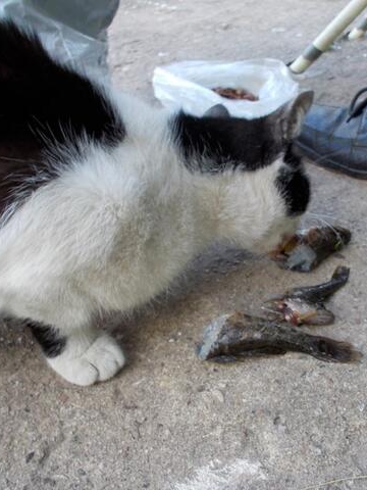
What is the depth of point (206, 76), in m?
0.675
